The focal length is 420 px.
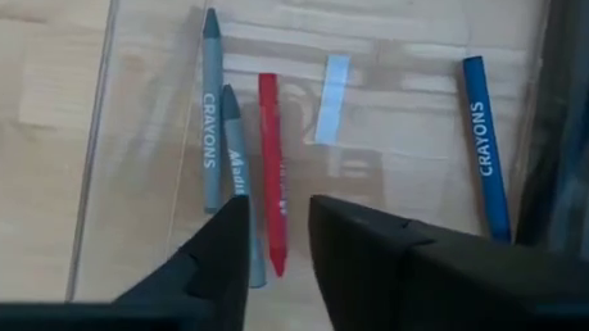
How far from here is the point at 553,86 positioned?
0.190 m

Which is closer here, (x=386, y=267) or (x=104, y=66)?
(x=386, y=267)

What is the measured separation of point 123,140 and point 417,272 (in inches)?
6.20

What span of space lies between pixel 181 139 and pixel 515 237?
0.153 m

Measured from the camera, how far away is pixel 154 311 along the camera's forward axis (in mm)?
34

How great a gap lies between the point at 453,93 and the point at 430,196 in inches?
1.84

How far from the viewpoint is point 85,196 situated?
0.187m

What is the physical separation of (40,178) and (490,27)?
0.215m

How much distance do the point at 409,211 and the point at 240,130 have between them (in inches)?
3.29

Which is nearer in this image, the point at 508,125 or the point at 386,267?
the point at 386,267

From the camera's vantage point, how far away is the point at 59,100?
182 mm

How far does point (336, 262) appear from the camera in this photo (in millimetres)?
91

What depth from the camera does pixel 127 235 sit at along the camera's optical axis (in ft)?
0.622

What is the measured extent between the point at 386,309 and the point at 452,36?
0.152 meters

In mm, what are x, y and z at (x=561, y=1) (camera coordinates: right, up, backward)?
(113, 70, -188)

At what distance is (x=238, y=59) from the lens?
18.4 cm

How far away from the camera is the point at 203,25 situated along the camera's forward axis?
18.3 cm

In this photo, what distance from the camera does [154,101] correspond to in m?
0.185

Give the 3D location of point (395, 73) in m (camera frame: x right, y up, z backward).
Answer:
(0.044, 0.041, -0.188)

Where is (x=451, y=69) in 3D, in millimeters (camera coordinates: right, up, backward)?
(68, 42, -190)
